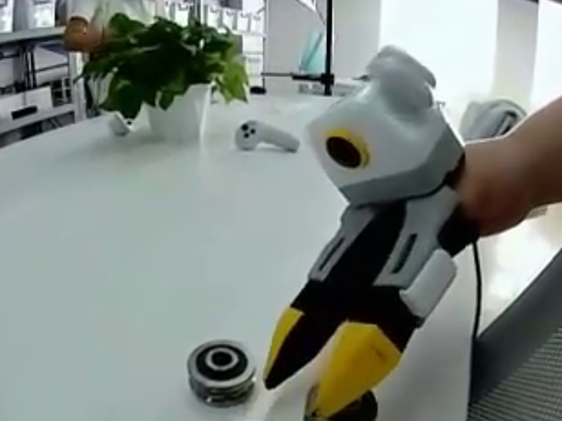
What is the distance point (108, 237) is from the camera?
0.402 meters

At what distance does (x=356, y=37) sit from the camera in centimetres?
501.7

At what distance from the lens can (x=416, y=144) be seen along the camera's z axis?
0.191 metres

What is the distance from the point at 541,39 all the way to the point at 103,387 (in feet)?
19.014

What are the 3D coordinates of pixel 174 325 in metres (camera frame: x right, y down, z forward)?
(-0.080, 0.085, 0.273)

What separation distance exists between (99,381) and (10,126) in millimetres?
2249

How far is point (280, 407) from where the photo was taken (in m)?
0.208

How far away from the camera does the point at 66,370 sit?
21.9 cm

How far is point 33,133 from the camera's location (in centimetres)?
231.3

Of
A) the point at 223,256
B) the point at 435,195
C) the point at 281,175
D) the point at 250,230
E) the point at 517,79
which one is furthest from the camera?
the point at 517,79

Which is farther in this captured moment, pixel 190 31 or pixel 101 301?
pixel 190 31

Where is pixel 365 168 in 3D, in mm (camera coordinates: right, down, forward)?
(47, -24, 213)

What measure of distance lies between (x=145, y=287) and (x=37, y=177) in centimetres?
47.5

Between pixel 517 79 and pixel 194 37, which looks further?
pixel 517 79

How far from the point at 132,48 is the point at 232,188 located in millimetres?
446

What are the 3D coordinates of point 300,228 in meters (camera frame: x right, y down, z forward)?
(0.022, 0.020, 0.440)

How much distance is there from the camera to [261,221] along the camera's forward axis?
0.452 metres

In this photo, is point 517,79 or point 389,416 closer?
point 389,416

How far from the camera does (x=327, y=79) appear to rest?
2.020 metres

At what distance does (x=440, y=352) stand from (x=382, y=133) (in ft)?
0.566

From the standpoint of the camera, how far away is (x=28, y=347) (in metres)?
0.234

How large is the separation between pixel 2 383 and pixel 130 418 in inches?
4.19

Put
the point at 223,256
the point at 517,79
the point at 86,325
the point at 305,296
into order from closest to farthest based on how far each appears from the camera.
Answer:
1. the point at 305,296
2. the point at 86,325
3. the point at 223,256
4. the point at 517,79
